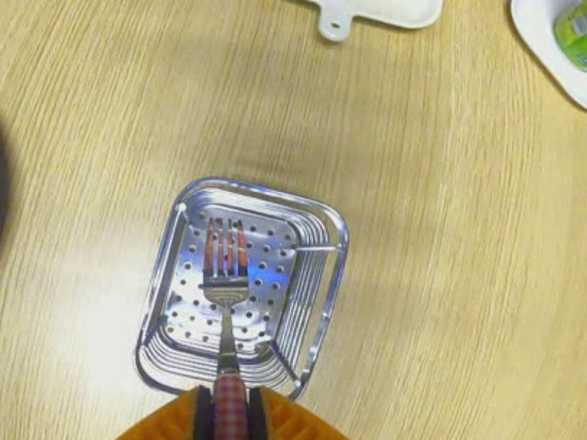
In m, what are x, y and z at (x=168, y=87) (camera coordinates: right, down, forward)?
(-0.077, -0.095, 0.276)

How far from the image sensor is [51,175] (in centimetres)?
26.1

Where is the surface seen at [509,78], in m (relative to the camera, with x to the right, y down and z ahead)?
(0.166, -0.118, 0.316)

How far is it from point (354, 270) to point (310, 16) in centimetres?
19.5

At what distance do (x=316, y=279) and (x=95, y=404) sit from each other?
163 millimetres

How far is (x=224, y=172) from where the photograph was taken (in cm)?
27.7

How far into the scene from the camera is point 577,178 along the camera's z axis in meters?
0.320

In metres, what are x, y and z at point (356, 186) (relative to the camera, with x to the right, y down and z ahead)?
(0.039, -0.023, 0.289)

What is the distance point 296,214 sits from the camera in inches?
10.33

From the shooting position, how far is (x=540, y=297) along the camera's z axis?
0.307 metres

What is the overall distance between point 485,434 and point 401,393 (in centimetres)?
9.0

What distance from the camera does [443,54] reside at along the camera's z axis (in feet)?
1.010

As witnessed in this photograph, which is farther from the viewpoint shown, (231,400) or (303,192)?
(303,192)

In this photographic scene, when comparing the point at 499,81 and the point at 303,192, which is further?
the point at 499,81

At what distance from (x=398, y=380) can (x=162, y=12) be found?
1.045 feet

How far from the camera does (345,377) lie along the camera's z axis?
0.279m

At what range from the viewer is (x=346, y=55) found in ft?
0.971

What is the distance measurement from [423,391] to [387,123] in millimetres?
202

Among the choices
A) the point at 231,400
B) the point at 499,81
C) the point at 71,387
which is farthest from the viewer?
the point at 499,81

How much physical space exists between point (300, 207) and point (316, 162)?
0.138 feet

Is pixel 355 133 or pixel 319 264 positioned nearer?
pixel 319 264

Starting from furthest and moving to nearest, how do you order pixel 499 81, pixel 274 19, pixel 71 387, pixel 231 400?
pixel 499 81 > pixel 274 19 > pixel 71 387 > pixel 231 400

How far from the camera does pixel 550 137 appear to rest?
1.043 ft
